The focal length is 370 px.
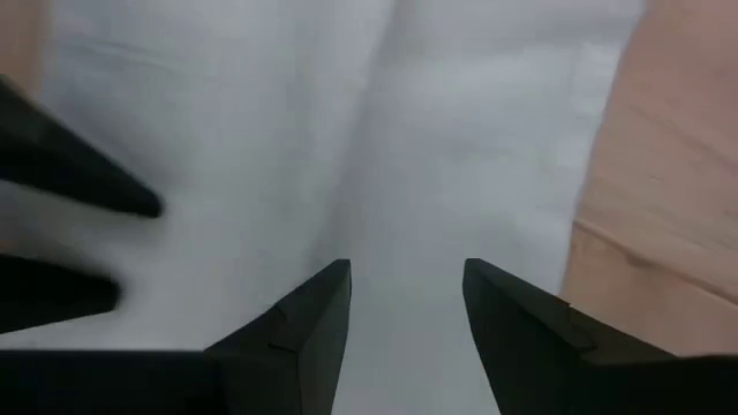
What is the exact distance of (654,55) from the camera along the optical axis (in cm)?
12.9

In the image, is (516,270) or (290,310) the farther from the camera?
(516,270)

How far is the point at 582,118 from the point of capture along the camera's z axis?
0.426 feet

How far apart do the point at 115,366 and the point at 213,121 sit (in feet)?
0.350

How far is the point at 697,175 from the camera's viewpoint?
0.434ft

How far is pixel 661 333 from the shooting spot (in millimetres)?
136

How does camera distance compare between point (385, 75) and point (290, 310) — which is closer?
point (290, 310)

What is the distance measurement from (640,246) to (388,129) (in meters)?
0.100

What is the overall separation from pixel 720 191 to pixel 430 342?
11.7 centimetres

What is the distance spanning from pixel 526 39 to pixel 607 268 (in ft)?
0.282

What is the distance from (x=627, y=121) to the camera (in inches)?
5.13

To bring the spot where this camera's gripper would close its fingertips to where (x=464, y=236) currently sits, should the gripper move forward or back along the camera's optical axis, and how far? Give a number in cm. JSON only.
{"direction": "forward", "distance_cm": 2.3}

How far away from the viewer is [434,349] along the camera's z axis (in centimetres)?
13.5

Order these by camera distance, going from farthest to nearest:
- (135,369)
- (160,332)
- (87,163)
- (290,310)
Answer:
(160,332)
(87,163)
(290,310)
(135,369)

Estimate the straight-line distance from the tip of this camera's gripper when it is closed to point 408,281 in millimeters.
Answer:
25

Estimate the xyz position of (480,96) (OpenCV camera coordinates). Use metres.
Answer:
(0.038, -0.039, 0.129)

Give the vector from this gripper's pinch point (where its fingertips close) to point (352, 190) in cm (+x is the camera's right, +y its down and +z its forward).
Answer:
(-1.7, -2.5, 2.1)

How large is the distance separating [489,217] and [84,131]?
14.2 centimetres

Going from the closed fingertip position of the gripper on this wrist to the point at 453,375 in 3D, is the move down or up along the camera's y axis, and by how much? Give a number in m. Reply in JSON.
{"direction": "down", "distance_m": 0.042}

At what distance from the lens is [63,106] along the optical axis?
0.125 meters

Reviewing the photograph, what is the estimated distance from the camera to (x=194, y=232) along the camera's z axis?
0.425 ft

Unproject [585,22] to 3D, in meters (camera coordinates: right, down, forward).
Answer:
(0.074, -0.064, 0.127)

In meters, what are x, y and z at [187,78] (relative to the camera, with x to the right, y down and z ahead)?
(-0.062, -0.044, 0.124)

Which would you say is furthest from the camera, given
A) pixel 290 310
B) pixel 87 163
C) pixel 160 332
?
pixel 160 332

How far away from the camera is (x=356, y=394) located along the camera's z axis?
5.34 inches

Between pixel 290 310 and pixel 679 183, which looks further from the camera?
pixel 679 183

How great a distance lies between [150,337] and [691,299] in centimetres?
19.6
